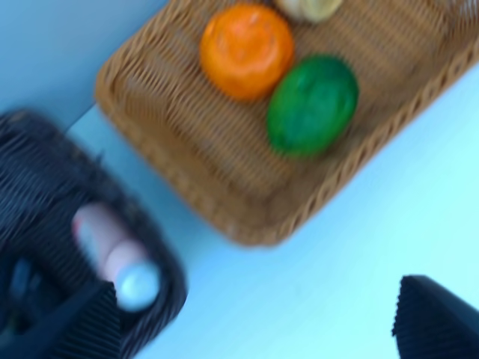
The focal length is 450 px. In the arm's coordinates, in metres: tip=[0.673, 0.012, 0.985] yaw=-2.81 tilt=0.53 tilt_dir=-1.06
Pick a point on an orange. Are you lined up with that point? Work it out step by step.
Orange: at (247, 48)
Where the gripper would land: (279, 255)
Offset right in the image: about -0.018 m
Offset up in the image: about 0.151 m
Image right, in the arm's axes = (cos(yaw), sin(yaw)) = (cos(-2.81), sin(-2.81)) = (-0.946, -0.326)
Image up, in the arm's axes = (-sin(yaw), cos(yaw)) = (0.326, -0.946)
Move = offset right * image right + offset up * image up = -0.018 * (-0.946, -0.326) + 0.151 * (0.326, -0.946) = (0.066, -0.137) m
Goal = tip + move = (0.673, 0.012) + (0.066, -0.137) = (0.739, -0.125) m
Length of the move = sqrt(0.066^2 + (-0.137)^2) = 0.152 m
Lined up (within 0.02 m)? 0.152 >= 0.02, so no
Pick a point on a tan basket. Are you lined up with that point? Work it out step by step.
Tan basket: at (406, 48)
Where the gripper would land: (279, 255)
Offset right in the image: about 0.107 m
Offset up in the image: about 0.165 m
Image right, in the arm's axes = (cos(yaw), sin(yaw)) = (cos(-2.81), sin(-2.81)) = (-0.946, -0.326)
Image up, in the arm's axes = (-sin(yaw), cos(yaw)) = (0.326, -0.946)
Move = offset right * image right + offset up * image up = 0.107 * (-0.946, -0.326) + 0.165 * (0.326, -0.946) = (-0.047, -0.191) m
Goal = tip + move = (0.673, 0.012) + (-0.047, -0.191) = (0.626, -0.179) m
Length of the move = sqrt((-0.047)^2 + (-0.191)^2) = 0.197 m
Lined up (within 0.02 m)? 0.197 >= 0.02, so no
